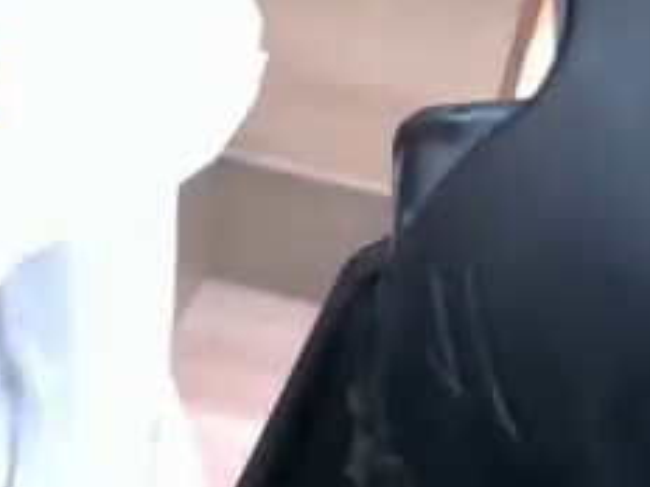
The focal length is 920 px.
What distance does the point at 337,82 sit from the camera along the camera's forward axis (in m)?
0.821

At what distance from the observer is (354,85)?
819mm

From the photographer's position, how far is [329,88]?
826mm

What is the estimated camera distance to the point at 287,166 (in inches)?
33.54

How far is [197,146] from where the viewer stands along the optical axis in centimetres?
37.7

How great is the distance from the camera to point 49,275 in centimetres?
37.1

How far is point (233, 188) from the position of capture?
34.39 inches

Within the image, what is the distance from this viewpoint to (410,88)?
809 mm
